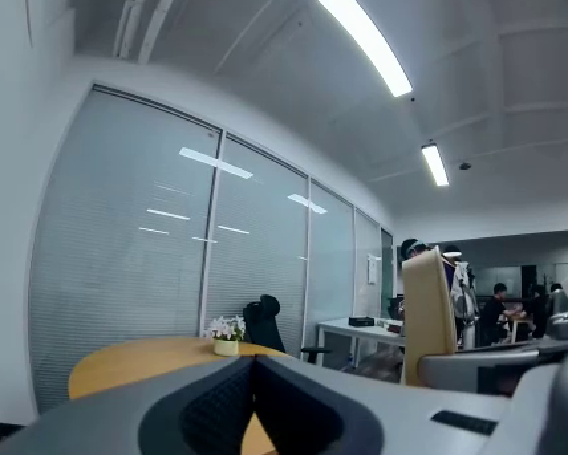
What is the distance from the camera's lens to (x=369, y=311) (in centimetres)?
300.7

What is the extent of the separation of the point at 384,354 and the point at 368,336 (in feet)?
6.645

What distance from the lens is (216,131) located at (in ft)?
5.072

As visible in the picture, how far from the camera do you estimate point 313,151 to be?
2.475 m

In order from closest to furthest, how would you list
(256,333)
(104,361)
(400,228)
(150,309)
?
(104,361)
(150,309)
(256,333)
(400,228)

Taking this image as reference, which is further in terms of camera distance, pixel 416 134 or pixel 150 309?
pixel 416 134

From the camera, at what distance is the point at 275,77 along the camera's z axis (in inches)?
79.52

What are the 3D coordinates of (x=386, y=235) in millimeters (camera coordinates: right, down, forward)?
(2129, 117, 4040)

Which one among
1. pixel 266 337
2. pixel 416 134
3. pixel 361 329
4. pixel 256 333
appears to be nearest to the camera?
pixel 256 333

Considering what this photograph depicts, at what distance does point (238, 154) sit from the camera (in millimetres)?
1651

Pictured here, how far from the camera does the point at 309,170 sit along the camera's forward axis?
2.340 m

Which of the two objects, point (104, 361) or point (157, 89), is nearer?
point (104, 361)

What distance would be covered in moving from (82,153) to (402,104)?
3425 mm

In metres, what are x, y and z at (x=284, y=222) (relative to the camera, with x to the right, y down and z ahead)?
(0.008, -0.051, 1.897)

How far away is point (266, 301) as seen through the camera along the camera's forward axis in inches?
51.55

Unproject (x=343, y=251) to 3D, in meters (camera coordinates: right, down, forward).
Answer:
(0.769, 0.296, 2.584)

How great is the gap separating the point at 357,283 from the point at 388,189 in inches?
90.47

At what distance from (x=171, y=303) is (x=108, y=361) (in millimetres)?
575

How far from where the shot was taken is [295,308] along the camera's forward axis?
1816 mm

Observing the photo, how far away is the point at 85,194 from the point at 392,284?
4845 millimetres

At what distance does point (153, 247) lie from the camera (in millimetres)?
1055

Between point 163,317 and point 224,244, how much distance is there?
66.1 cm
